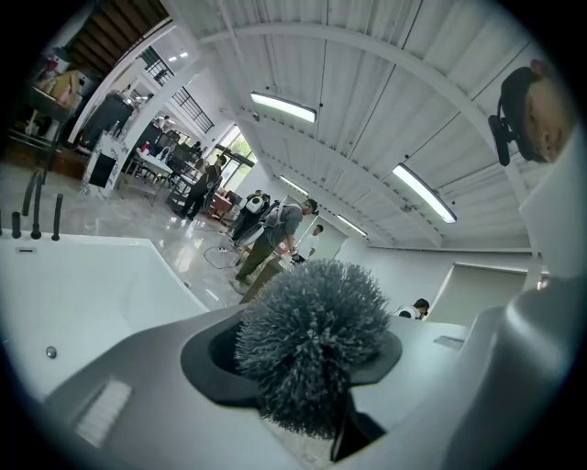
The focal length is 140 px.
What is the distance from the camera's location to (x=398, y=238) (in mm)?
3620

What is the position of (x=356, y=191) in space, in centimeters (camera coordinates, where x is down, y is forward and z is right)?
(-103.6, 311.2, 151.7)

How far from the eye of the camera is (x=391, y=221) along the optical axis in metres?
3.169

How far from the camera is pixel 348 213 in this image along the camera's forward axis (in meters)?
4.092

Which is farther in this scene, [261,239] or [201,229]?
[201,229]

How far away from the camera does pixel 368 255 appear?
4.438m

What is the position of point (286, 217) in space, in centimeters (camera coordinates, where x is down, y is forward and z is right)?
(-22.9, 185.0, -9.5)

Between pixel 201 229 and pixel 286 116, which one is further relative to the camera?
pixel 201 229

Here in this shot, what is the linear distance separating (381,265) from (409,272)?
109.8 cm

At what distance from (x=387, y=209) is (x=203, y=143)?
23.770 ft

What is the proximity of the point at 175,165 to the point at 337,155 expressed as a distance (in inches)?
151.62

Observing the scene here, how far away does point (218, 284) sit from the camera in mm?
1699

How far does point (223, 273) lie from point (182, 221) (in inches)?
62.25

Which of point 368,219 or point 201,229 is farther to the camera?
point 368,219

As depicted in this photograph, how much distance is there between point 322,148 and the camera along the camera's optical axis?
7.760 feet

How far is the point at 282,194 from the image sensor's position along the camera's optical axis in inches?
179.69

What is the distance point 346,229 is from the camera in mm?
4290

